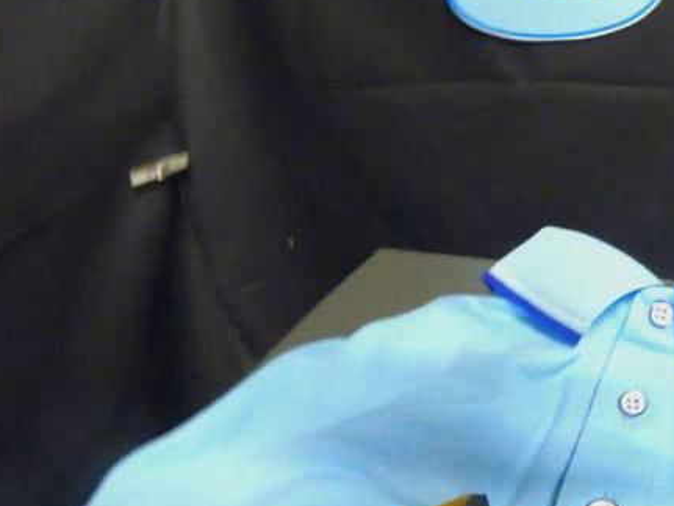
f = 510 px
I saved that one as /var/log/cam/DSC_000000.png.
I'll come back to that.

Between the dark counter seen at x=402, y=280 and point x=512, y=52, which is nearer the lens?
the dark counter seen at x=402, y=280
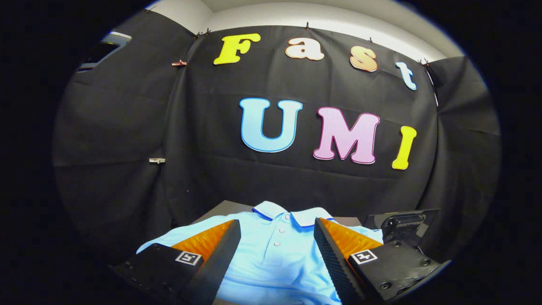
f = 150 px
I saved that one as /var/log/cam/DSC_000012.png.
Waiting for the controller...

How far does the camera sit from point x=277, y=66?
71.9 centimetres
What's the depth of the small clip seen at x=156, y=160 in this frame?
67.1 centimetres
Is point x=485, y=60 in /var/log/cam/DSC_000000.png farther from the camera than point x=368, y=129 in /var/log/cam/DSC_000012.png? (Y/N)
N
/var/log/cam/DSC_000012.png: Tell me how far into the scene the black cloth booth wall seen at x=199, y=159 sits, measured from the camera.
78.4 centimetres
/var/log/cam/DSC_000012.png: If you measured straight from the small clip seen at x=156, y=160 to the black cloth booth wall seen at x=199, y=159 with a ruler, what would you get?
25.3 centimetres
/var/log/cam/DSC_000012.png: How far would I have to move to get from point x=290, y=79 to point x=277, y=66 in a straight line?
12.0 centimetres
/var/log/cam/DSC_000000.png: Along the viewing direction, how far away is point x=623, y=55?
50.4 centimetres
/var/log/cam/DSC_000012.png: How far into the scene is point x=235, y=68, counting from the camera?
72.7 centimetres
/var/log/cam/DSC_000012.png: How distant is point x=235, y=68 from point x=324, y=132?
62.9 centimetres
